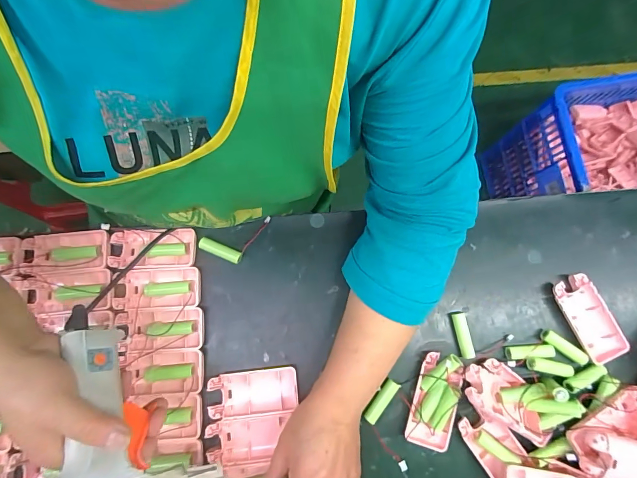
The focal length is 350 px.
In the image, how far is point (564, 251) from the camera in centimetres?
42.5

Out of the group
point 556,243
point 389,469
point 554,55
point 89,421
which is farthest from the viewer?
point 554,55

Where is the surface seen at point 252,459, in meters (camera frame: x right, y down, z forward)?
(-0.069, 0.232, 0.372)

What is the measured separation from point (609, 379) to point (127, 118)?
520 mm

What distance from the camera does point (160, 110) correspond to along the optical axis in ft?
0.807

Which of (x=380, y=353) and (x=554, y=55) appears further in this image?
(x=554, y=55)

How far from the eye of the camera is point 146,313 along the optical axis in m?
0.394

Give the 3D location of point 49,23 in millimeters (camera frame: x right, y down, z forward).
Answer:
(-148, -118, 195)

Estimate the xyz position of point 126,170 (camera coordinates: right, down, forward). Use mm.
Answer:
(-148, -53, 273)

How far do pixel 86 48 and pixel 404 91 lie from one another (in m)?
0.204

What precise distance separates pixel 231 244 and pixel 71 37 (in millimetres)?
251

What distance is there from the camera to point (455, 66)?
0.250 m

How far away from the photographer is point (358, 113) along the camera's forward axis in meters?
0.277

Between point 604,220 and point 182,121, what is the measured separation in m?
0.486

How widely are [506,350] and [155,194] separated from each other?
393mm

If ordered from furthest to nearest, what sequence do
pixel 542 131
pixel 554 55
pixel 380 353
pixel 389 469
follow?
pixel 554 55
pixel 542 131
pixel 389 469
pixel 380 353

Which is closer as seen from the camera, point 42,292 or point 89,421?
point 89,421

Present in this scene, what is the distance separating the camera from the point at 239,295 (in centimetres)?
41.3

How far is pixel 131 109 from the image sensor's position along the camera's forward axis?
24.6 cm

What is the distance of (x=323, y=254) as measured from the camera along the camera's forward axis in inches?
16.44

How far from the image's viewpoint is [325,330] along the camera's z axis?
15.99 inches

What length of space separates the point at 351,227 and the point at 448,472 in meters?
0.287

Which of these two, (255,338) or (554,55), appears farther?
(554,55)
